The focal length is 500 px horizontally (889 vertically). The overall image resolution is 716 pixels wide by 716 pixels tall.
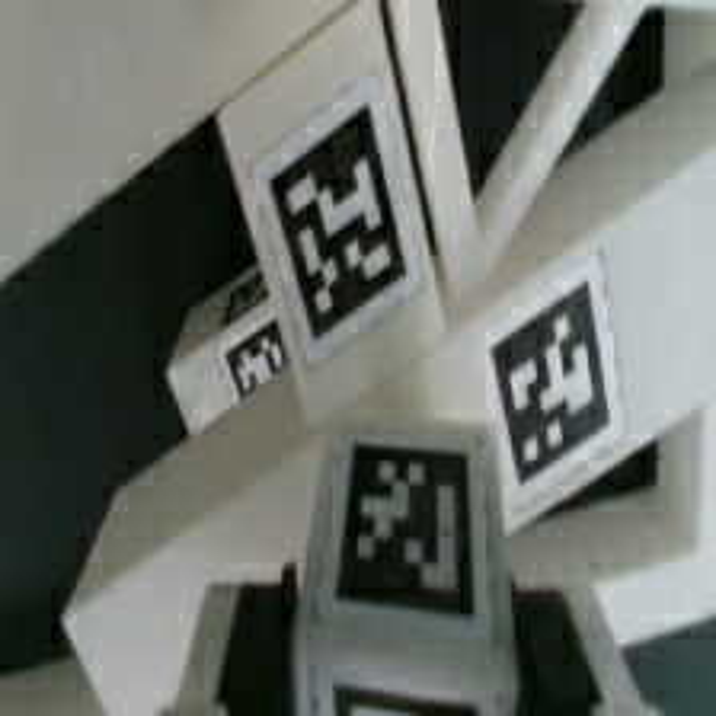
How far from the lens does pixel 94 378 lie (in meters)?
0.207

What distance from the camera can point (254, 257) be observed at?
7.82 inches

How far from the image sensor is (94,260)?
7.74 inches

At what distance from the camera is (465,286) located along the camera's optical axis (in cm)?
12.3

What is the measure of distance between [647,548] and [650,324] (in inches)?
3.99

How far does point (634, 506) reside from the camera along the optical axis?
21.6cm

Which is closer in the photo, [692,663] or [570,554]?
[570,554]

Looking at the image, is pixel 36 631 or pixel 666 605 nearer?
pixel 666 605

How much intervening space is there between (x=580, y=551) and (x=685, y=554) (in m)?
0.039

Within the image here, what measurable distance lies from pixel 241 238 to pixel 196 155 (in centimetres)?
2.3

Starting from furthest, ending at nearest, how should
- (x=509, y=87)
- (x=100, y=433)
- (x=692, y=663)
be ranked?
(x=692, y=663)
(x=100, y=433)
(x=509, y=87)

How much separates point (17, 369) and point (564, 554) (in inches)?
8.87

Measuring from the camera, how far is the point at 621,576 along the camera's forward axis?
198 millimetres

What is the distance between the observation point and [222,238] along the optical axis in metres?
0.196

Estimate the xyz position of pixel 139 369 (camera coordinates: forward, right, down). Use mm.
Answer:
(207, -91, 4)

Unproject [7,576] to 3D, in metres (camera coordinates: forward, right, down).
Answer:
(0.225, -0.159, 0.056)

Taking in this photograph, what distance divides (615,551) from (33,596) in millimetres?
252

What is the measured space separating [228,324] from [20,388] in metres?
0.097

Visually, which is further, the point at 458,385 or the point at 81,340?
the point at 81,340

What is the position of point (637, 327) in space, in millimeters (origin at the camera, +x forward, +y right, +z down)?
(125, 68, -3)

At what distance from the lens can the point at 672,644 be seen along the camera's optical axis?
243mm

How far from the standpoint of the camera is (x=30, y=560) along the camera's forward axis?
22.4 cm

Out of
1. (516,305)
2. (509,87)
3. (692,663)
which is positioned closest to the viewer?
(516,305)
